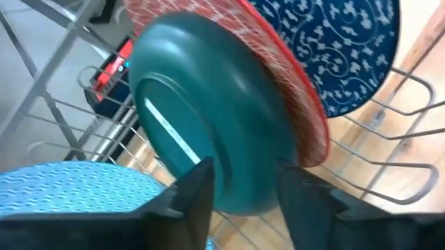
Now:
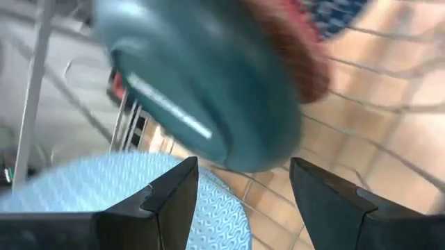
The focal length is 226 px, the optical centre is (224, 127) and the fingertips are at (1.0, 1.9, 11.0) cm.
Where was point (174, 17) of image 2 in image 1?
[210, 70]
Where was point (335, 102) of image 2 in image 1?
[316, 170]
